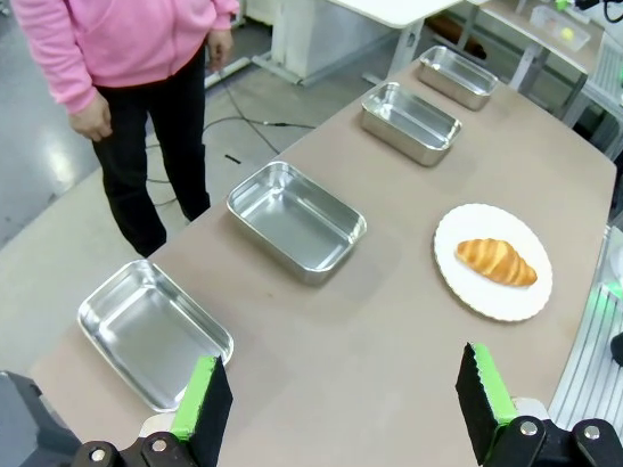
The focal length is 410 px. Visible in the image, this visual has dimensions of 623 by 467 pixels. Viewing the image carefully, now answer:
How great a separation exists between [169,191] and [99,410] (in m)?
1.413

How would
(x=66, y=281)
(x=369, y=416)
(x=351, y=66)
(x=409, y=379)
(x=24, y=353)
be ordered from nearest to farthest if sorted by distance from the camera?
(x=369, y=416), (x=409, y=379), (x=24, y=353), (x=66, y=281), (x=351, y=66)

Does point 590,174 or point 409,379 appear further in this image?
point 590,174

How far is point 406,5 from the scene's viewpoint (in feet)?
4.048

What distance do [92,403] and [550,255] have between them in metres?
0.779

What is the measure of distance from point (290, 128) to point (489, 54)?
2021 millimetres

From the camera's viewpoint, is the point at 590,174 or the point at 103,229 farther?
the point at 103,229

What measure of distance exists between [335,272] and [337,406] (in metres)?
0.194

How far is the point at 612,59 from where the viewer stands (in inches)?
66.67

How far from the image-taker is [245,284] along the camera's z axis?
568 millimetres

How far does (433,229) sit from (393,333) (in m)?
0.207

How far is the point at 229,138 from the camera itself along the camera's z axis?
1.983 meters

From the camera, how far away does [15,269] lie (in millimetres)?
1429

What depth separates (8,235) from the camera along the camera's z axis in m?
1.504

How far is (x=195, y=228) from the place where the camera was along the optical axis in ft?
1.983

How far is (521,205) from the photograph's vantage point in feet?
2.422

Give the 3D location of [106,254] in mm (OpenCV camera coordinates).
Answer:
(-834, 79, 1540)

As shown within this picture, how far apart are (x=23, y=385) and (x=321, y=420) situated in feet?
2.850

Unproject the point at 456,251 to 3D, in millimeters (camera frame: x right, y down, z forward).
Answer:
(230, 27, 631)

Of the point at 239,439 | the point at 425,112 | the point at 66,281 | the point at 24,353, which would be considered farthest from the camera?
the point at 66,281

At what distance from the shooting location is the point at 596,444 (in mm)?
74

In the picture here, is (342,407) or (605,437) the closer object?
(605,437)

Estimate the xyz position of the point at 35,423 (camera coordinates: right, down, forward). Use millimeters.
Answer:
(-653, 439, 747)
